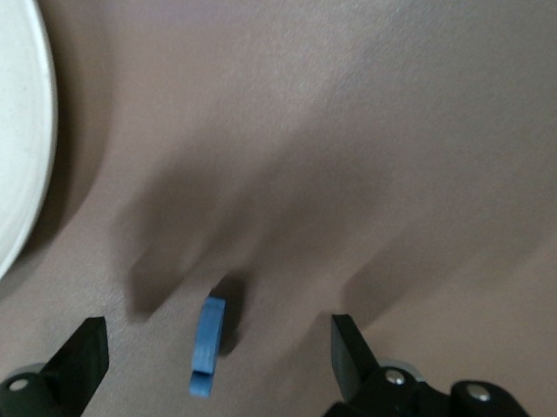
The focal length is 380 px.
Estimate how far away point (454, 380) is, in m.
0.15
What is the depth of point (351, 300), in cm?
15.3
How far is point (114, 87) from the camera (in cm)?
14.7
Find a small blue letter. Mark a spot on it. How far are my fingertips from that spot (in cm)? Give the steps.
Where the fingertips would meet: at (219, 321), depth ≈ 16.4 cm
Small blue letter: at (208, 346), depth ≈ 13.9 cm
Ahead = object depth − fingertip depth = 13.9 − 16.4 = -2.5 cm
Right of the fingertips ≈ -0.2 cm
Down from the fingertips ≈ 0.1 cm
Distance = √(ahead² + right² + down²) = √((-2.5)² + (-0.2)² + 0.1²) = 2.5 cm
